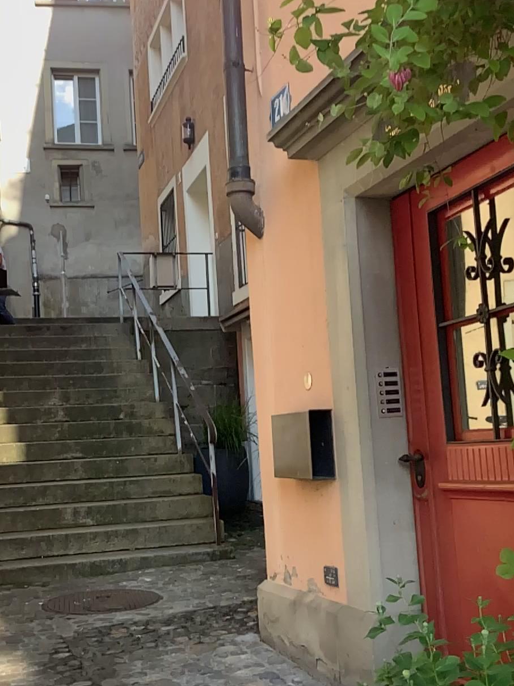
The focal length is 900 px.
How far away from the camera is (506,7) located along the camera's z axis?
2.03 metres

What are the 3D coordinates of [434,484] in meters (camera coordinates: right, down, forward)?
(0.66, 0.53, 3.39)

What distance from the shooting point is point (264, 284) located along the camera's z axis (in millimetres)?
4231

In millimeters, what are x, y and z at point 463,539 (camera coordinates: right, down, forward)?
(719, 685, 3173)

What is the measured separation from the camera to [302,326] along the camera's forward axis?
13.8 feet

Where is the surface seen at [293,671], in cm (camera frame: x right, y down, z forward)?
(15, 139, 381)

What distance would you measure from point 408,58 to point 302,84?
1964 mm

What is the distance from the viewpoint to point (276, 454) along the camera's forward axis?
406 cm

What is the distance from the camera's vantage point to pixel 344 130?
11.2 ft

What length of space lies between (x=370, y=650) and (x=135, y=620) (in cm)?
190

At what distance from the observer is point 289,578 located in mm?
4128

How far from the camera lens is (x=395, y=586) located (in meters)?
2.23

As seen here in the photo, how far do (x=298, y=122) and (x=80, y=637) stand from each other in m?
2.74

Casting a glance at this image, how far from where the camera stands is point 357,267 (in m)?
3.56

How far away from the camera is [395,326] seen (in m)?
3.53
